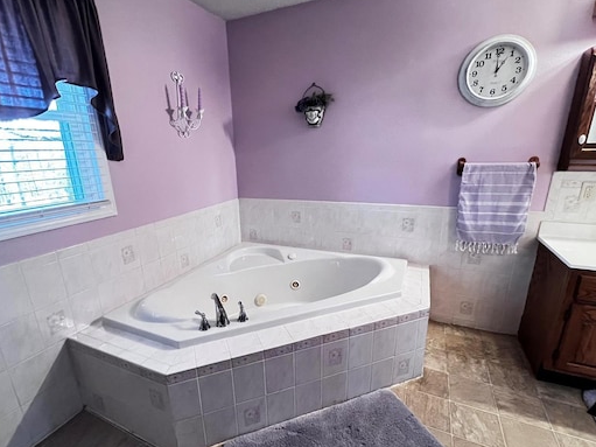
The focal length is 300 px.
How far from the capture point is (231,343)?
1.38m

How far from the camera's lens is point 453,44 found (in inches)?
78.4

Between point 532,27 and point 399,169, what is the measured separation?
1014 mm

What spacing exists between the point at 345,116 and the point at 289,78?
529 millimetres

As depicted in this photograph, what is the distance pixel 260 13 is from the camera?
2306mm

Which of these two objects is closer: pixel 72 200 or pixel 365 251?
pixel 72 200

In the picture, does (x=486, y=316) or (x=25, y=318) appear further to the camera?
(x=486, y=316)

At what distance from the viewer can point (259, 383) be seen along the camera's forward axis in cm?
137

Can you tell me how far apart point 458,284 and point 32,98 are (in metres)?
2.71

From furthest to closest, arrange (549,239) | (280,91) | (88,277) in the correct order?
(280,91) → (549,239) → (88,277)

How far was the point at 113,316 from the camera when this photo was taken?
152 centimetres

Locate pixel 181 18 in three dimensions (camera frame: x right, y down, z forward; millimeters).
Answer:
(-776, -1341, 1978)

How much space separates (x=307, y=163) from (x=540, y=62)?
4.95 feet

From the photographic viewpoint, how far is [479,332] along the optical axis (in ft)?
7.47

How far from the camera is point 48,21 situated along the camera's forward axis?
123cm

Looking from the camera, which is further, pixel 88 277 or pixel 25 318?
pixel 88 277

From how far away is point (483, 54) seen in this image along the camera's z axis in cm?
194

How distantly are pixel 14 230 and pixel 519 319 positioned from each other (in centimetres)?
302

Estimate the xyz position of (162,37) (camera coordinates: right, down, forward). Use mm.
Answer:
(-847, -1143, 1853)

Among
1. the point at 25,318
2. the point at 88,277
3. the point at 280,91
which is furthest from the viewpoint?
the point at 280,91

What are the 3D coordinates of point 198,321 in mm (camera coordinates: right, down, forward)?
(-526, 518, 1510)

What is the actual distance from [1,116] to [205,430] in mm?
1563

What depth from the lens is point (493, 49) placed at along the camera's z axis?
192 centimetres
